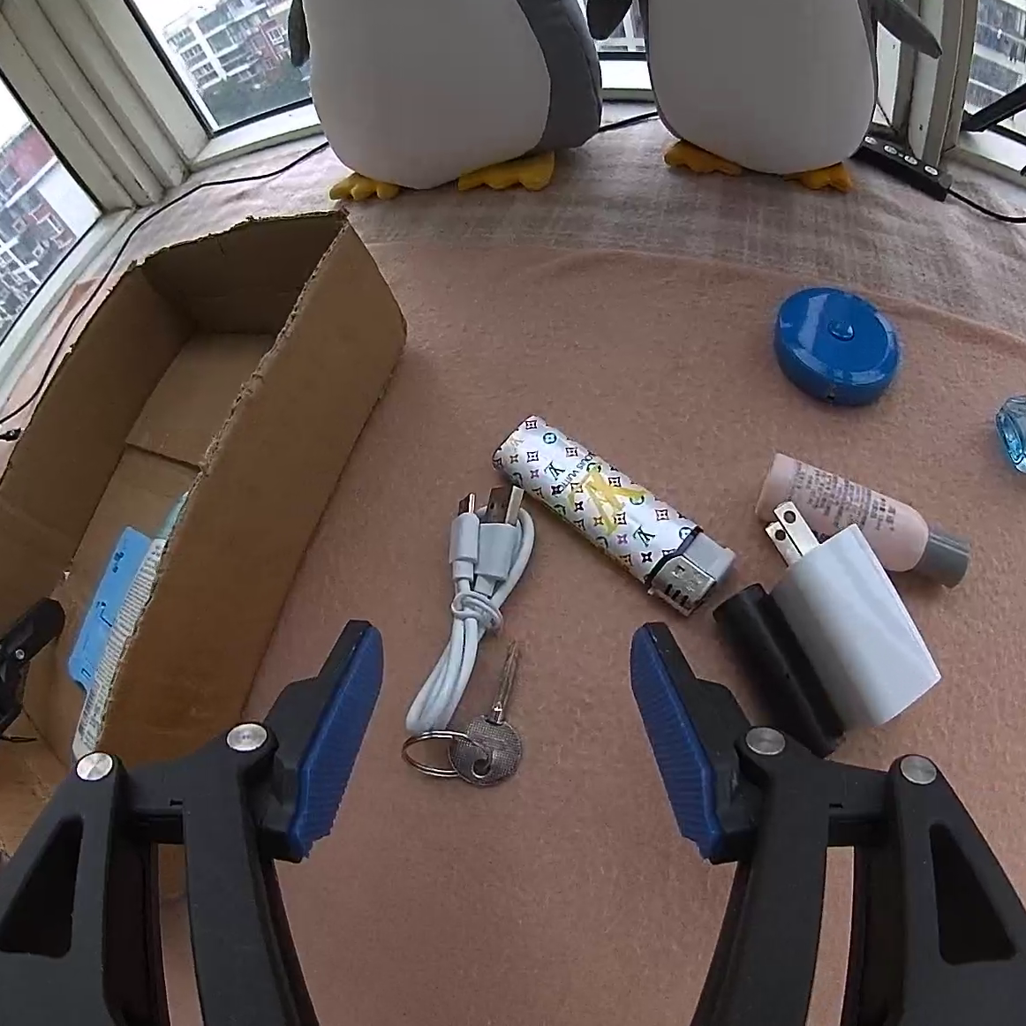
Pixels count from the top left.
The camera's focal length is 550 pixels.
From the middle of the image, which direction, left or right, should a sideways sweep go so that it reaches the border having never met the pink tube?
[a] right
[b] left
b
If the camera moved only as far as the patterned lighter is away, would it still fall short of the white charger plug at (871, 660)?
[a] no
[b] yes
a
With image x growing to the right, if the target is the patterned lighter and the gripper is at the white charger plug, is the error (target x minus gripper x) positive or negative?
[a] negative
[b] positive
a
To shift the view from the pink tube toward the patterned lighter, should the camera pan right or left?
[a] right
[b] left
b
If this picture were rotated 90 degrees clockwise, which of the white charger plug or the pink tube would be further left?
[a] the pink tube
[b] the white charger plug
b
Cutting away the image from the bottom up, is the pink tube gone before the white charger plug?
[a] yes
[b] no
b
